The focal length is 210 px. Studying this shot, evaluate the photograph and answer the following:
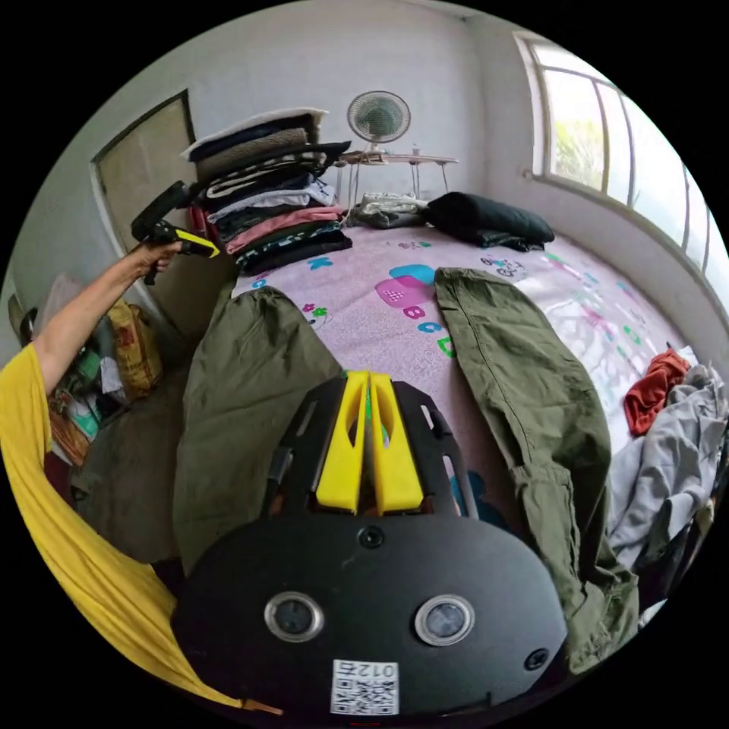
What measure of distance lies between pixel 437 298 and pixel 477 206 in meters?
0.562

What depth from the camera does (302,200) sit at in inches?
19.35

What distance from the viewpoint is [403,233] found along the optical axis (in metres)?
0.787

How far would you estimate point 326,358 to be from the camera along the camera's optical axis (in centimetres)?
31.8

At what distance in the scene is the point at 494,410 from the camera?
21.7 cm

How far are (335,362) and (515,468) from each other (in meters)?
0.261

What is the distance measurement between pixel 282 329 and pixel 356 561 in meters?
0.392

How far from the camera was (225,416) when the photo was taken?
259 mm

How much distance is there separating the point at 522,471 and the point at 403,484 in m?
0.171

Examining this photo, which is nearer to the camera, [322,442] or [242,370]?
[322,442]

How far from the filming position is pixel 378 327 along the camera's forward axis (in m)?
0.375

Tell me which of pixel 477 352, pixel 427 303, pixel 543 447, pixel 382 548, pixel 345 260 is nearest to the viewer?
pixel 382 548

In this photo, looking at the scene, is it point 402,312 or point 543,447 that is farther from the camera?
point 402,312

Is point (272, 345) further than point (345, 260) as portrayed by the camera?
No

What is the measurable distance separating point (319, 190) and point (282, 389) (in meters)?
0.613

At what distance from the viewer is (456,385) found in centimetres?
28.1

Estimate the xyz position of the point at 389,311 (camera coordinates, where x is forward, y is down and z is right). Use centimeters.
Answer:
(40.7, -11.7, 4.7)

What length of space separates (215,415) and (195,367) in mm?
136

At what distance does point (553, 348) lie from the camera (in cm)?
30.3

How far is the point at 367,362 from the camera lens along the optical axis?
320mm

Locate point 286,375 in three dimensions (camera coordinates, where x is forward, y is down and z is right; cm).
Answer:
(30.1, 0.6, -11.6)

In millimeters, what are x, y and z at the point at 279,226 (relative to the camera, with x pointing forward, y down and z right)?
(530, -438, -262)

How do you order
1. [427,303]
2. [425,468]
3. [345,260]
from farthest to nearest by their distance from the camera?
[345,260] > [427,303] > [425,468]
